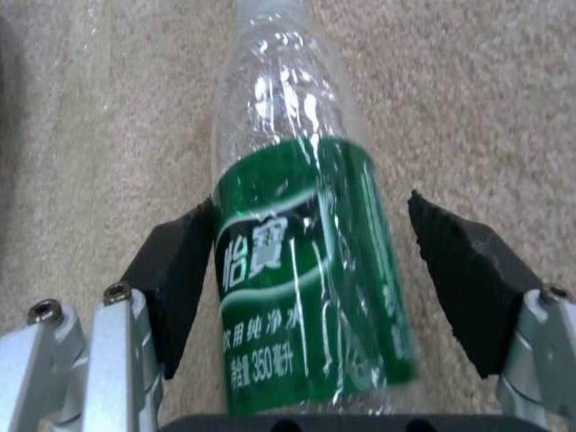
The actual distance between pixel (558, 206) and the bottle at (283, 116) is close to 0.110 metres.
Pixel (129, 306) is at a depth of 0.072 metres.
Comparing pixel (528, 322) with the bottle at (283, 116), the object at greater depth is the bottle at (283, 116).
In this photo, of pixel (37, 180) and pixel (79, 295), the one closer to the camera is pixel (79, 295).
